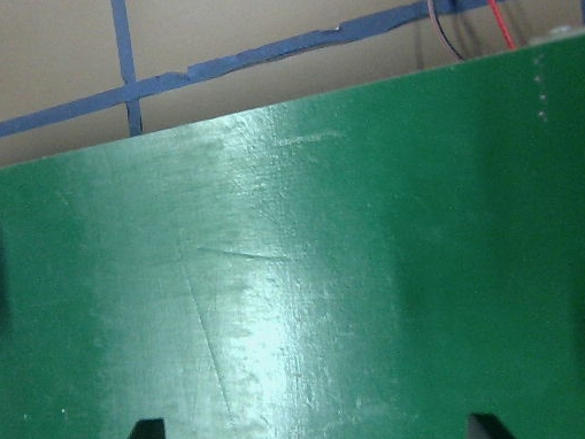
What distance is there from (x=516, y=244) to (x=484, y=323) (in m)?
0.028

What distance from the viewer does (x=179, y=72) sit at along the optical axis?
29.8 cm

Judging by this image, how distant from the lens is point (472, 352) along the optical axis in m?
0.180

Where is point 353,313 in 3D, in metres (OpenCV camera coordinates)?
(0.023, 0.035, 0.196)

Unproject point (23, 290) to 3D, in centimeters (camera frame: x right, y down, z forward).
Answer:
(-13.7, 3.6, 26.6)

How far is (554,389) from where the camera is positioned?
0.171 meters

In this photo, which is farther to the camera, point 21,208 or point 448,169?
point 21,208

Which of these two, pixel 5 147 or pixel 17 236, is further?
pixel 5 147

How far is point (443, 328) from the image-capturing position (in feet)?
0.603

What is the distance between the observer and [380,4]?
0.821 ft

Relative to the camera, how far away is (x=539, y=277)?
17.1cm

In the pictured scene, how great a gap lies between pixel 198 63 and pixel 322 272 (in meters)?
0.153

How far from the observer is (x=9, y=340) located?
0.273m

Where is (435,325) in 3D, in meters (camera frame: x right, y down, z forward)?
(0.049, 0.037, 0.185)

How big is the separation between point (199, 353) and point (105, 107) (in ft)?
0.573

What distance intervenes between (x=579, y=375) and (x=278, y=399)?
0.108 metres

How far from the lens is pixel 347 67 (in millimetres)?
259

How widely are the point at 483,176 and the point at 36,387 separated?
0.237 metres

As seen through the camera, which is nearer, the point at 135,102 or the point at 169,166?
the point at 169,166

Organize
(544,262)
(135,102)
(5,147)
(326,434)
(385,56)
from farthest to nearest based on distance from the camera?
(5,147)
(135,102)
(385,56)
(326,434)
(544,262)

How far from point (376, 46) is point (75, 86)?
191 millimetres

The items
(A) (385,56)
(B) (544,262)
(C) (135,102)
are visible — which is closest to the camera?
(B) (544,262)

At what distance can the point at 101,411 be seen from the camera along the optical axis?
9.86 inches
